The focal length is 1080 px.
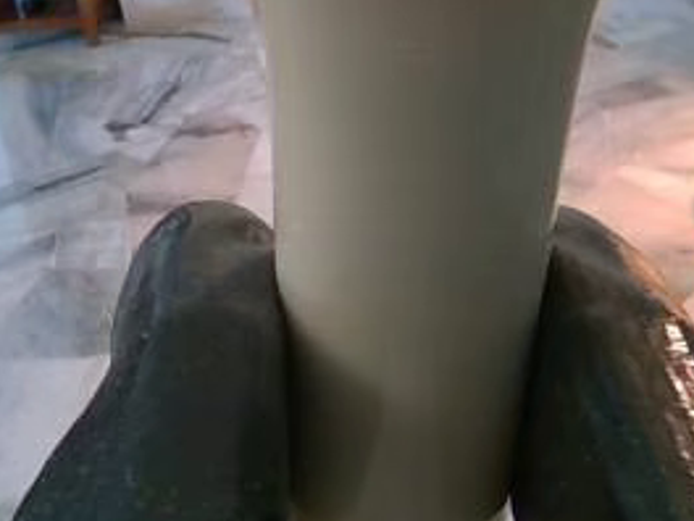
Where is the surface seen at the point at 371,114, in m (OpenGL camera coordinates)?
(0.002, 0.009, -0.068)

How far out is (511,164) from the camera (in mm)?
71

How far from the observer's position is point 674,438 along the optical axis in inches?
2.73

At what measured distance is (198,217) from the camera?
10.0cm

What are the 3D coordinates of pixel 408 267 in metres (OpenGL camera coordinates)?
(0.004, 0.000, -0.073)

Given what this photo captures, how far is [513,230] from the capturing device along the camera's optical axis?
7.4cm

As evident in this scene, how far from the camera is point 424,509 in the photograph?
8.8cm

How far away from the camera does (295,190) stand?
76 mm

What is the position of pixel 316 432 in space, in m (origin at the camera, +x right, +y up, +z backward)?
(-0.002, -0.013, -0.085)

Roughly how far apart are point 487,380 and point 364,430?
0.010 metres

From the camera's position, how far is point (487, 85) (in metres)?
0.066

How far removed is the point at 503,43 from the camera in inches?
2.55

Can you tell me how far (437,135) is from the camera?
68 mm
